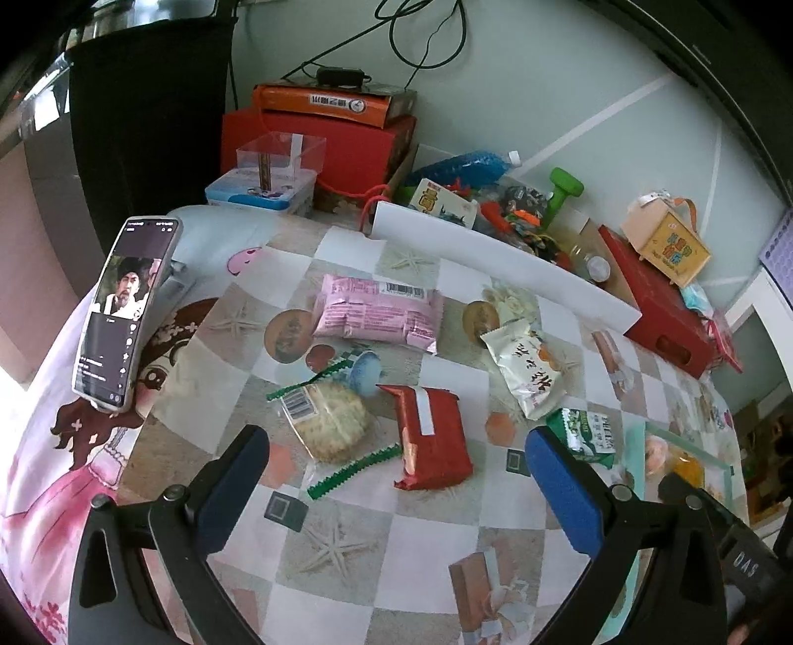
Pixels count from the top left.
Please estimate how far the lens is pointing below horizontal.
49°
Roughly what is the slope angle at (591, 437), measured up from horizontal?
5°
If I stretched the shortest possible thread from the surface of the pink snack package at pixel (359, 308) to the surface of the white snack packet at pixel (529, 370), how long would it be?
4.2 cm
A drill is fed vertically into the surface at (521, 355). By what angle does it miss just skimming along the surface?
80°
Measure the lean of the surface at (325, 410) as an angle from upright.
86°
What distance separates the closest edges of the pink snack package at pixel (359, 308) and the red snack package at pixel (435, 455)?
3.9 cm
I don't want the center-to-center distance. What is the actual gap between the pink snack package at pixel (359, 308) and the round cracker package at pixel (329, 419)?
4.0 cm
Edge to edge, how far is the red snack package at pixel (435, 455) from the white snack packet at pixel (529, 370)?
6.7 cm
